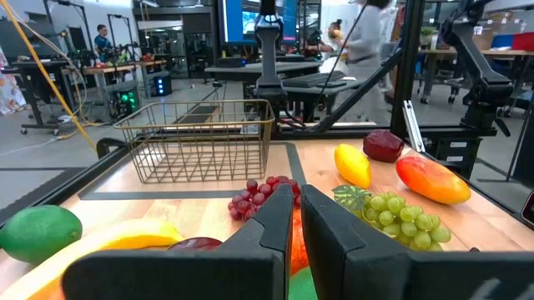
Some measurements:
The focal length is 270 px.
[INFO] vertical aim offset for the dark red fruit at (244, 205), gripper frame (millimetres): 147 down
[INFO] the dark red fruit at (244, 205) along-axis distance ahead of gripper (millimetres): 240
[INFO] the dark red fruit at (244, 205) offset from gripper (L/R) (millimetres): 47 to the left
